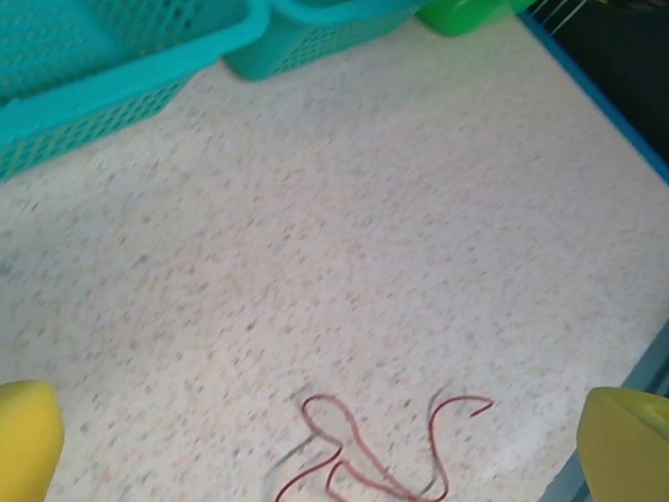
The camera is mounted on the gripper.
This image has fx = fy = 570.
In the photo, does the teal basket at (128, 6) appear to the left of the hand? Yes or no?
yes

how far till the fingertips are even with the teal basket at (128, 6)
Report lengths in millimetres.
331 mm

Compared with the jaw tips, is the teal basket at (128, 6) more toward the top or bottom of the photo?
top

